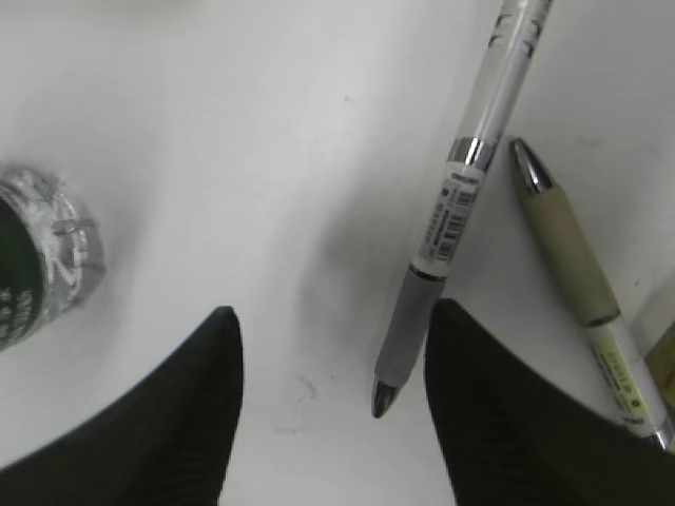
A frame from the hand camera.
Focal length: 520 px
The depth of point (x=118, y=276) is 17.9cm.
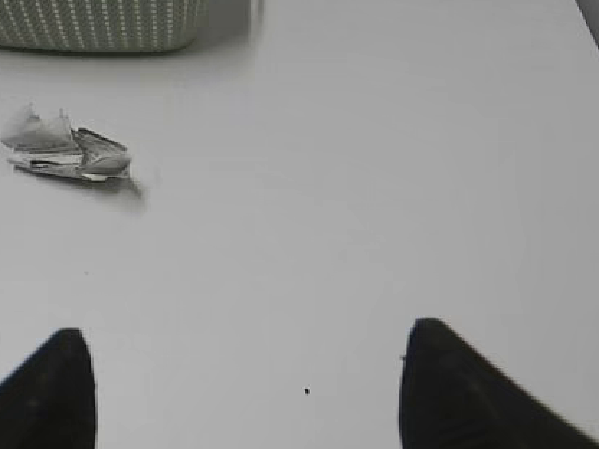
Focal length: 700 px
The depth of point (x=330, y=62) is 52.0cm.
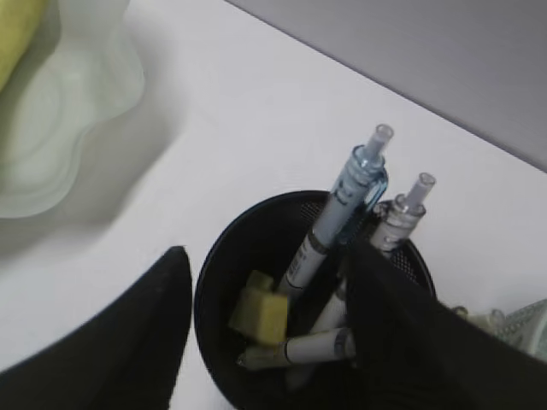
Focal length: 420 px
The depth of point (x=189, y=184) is 26.1cm.
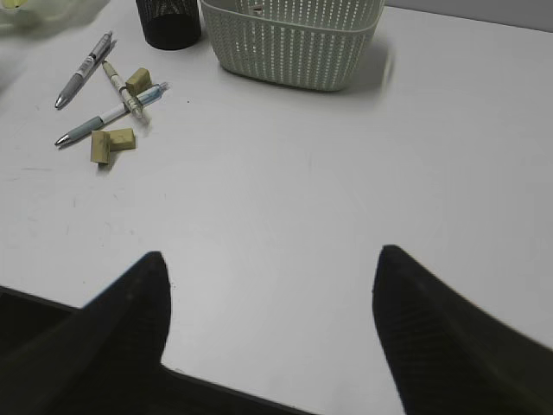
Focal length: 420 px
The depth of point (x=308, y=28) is 44.6cm.
